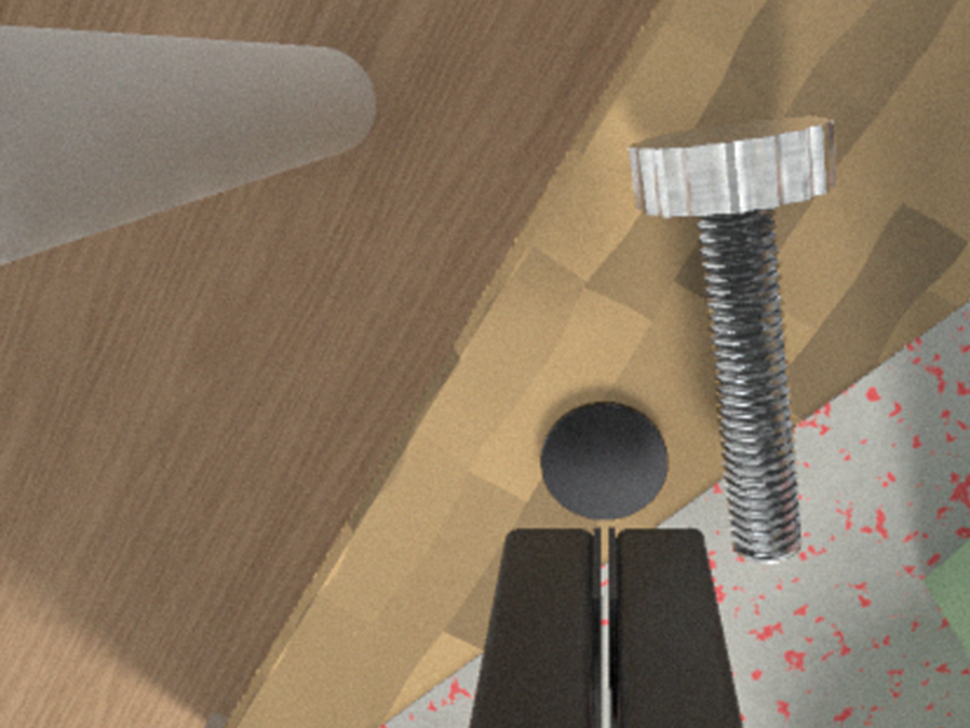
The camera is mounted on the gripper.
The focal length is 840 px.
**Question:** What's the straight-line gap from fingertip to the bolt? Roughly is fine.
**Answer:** 48 millimetres.

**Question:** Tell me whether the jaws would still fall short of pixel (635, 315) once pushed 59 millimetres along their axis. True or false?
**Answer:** False.

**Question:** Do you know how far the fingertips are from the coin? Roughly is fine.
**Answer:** 32 millimetres.

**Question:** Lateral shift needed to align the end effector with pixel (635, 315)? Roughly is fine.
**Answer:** 5 millimetres to the right.

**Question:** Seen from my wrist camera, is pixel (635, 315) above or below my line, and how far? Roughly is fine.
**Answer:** 31 millimetres up.

